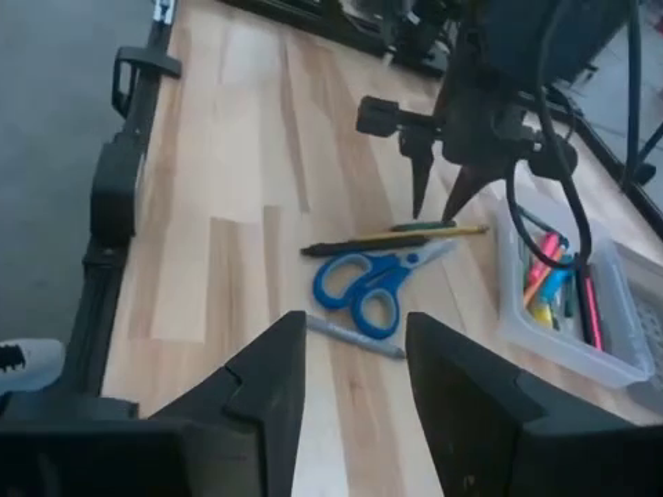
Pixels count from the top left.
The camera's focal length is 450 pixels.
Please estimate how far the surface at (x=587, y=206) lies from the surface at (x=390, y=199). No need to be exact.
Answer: 14 in
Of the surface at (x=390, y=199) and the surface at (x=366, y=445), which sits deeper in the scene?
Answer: The surface at (x=390, y=199)
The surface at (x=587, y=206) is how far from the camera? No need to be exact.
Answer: 26 in
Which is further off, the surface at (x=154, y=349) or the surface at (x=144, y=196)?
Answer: The surface at (x=144, y=196)
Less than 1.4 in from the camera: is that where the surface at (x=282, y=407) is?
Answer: No
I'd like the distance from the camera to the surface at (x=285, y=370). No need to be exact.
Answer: 3 in
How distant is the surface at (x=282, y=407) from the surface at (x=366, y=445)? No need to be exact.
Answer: 9 in
